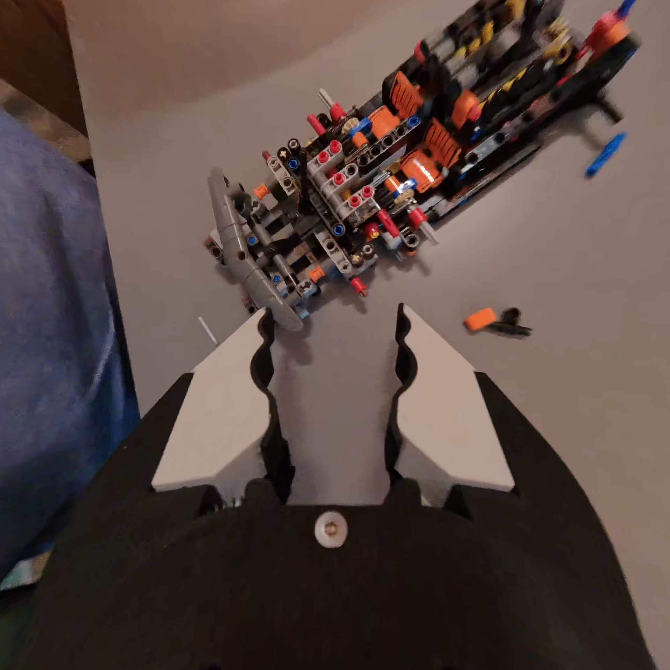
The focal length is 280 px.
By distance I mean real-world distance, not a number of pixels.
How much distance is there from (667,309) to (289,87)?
0.27 metres

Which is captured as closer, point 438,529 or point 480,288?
point 438,529

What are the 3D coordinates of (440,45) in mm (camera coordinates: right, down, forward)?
(56, -153, 148)

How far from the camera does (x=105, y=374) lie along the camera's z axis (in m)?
0.21

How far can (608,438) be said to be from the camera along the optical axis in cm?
15.5

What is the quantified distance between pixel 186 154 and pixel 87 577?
0.846 feet

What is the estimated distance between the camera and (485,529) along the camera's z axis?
0.05 metres

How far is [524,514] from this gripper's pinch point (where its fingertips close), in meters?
0.12

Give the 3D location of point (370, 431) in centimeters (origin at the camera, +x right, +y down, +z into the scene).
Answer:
(2.3, 6.2, 18.2)

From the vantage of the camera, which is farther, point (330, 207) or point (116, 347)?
point (116, 347)

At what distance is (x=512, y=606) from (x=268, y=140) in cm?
25.3

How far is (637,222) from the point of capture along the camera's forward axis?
156mm

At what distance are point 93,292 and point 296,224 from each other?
0.17 m

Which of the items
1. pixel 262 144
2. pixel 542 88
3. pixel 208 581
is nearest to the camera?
pixel 208 581

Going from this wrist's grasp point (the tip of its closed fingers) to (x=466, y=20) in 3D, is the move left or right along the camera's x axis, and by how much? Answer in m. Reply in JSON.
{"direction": "right", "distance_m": 0.070}

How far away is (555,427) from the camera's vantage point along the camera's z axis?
0.525 ft

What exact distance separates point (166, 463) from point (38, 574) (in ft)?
4.11

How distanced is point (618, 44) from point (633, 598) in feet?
0.93

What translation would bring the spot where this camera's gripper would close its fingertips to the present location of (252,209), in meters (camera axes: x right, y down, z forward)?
(-0.054, -0.067, 0.030)

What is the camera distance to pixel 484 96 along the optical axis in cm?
14.8

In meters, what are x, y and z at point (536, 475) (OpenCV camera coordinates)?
(0.045, 0.031, 0.062)

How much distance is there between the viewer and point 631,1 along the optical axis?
0.14 m

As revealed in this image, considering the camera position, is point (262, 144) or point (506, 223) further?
point (262, 144)

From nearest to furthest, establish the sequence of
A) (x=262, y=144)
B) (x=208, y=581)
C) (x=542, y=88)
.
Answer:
(x=208, y=581)
(x=542, y=88)
(x=262, y=144)

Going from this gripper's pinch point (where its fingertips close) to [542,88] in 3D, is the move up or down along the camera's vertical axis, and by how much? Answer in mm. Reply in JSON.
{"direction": "up", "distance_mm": 112}

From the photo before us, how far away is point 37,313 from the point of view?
0.588 ft

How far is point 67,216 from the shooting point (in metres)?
0.21
